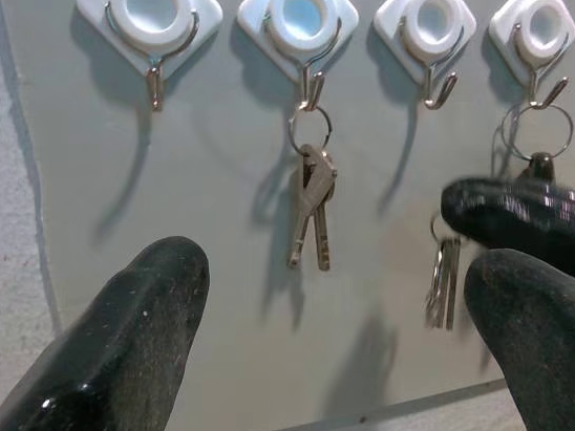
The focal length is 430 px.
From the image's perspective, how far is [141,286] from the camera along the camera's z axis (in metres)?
0.074

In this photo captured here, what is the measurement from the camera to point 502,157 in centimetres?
21.6

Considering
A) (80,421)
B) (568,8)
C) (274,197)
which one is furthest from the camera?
(568,8)

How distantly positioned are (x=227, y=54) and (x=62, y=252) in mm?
103

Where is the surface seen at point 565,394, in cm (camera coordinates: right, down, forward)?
(4.4, 2.9, 6.5)

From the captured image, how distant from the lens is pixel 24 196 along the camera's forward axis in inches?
6.53

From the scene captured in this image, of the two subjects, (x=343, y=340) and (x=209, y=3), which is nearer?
(x=209, y=3)

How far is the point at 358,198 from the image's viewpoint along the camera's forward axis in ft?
0.656

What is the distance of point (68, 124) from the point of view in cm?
16.4

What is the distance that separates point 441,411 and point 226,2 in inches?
9.42

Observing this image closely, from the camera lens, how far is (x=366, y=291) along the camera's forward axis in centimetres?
21.1

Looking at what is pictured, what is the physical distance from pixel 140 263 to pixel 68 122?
0.108 meters

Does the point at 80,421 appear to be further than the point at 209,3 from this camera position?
No

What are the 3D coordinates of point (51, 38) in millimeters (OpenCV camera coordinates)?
(-84, -64, 158)

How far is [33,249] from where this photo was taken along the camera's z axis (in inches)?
6.70

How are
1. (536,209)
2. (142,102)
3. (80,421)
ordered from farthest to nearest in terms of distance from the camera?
(142,102) → (536,209) → (80,421)

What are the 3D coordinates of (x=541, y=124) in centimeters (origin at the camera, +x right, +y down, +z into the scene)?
(13.4, -4.8, 21.9)

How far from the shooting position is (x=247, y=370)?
0.202 m

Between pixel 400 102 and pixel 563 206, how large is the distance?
0.084 m

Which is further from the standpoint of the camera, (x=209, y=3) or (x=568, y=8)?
(x=568, y=8)

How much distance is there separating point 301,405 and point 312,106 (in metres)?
0.146

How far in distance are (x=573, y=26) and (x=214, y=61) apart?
0.590 feet

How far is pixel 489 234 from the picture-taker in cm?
15.6
